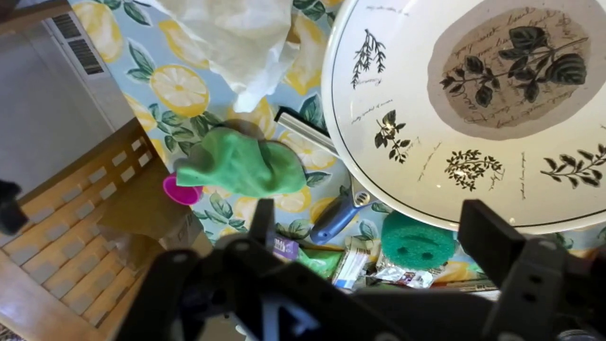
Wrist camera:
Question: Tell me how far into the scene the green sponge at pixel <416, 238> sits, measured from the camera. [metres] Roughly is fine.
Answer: 0.47 metres.

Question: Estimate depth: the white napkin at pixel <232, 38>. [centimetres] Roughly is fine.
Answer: 33 centimetres.

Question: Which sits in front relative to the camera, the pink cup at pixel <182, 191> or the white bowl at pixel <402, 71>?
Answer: The white bowl.

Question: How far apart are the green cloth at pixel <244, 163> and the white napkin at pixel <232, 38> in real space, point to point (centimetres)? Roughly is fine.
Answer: 18 centimetres.

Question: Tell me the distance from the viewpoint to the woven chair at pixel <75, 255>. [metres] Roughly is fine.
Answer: 0.78 metres.

